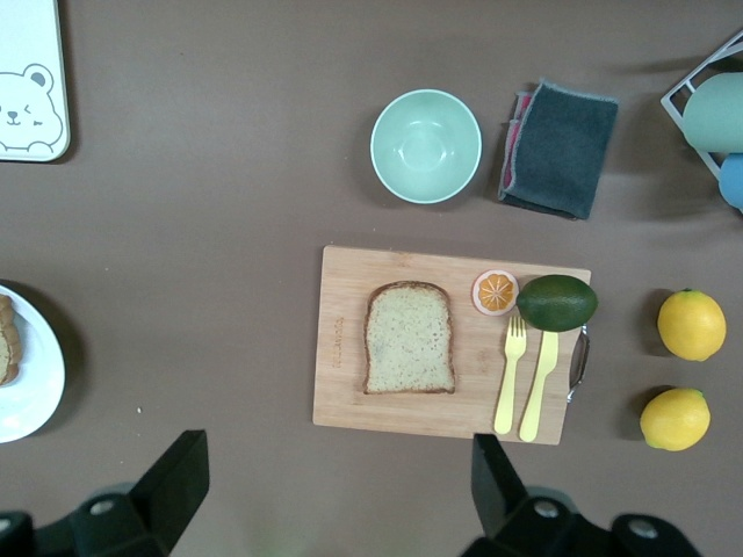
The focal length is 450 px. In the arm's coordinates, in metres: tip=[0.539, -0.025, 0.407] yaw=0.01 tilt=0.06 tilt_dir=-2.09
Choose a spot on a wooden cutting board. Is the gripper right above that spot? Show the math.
Wooden cutting board: pixel (354, 273)
Where the gripper would land: (371, 275)
Error right in the picture ~ -0.022 m
Error up in the picture ~ 0.003 m
Picture right, in the arm's axes = (cos(yaw), sin(yaw)) = (cos(0.01), sin(0.01)) = (1.000, 0.010)
Picture up, in the arm's axes = (-sin(yaw), cos(yaw)) = (-0.010, 1.000)
Move = error right * picture right + error up * picture up = -0.022 * (1.000, 0.010) + 0.003 * (-0.010, 1.000) = (-0.022, 0.003) m
Target = tip + move = (0.539, -0.025) + (-0.022, 0.003) = (0.517, -0.022) m
Distance to move = sqrt((-0.022)**2 + 0.003**2) = 0.022 m
Lined up (within 0.02 m)? 0.022 >= 0.02, so no
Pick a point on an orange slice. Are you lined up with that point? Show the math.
Orange slice: pixel (496, 287)
Where the gripper would land: (371, 275)
Error right in the picture ~ 0.152 m
Error up in the picture ~ -0.016 m
Picture right, in the arm's axes = (cos(yaw), sin(yaw)) = (cos(0.01), sin(0.01)) = (1.000, 0.010)
Picture up, in the arm's axes = (-sin(yaw), cos(yaw)) = (-0.010, 1.000)
Move = error right * picture right + error up * picture up = 0.152 * (1.000, 0.010) + (-0.016) * (-0.010, 1.000) = (0.152, -0.014) m
Target = tip + move = (0.539, -0.025) + (0.152, -0.014) = (0.691, -0.039) m
Distance to move = sqrt(0.152**2 + (-0.014)**2) = 0.153 m
Lined up (within 0.02 m)? 0.153 >= 0.02, so no
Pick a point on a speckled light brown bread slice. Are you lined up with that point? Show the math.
Speckled light brown bread slice: pixel (409, 330)
Where the gripper would land: (371, 275)
Error right in the picture ~ 0.045 m
Error up in the picture ~ -0.070 m
Picture right, in the arm's axes = (cos(yaw), sin(yaw)) = (cos(0.01), sin(0.01)) = (1.000, 0.010)
Picture up, in the arm's axes = (-sin(yaw), cos(yaw)) = (-0.010, 1.000)
Move = error right * picture right + error up * picture up = 0.045 * (1.000, 0.010) + (-0.070) * (-0.010, 1.000) = (0.046, -0.070) m
Target = tip + move = (0.539, -0.025) + (0.046, -0.070) = (0.585, -0.095) m
Distance to move = sqrt(0.046**2 + (-0.070)**2) = 0.084 m
Lined up (within 0.02 m)? 0.084 >= 0.02, so no
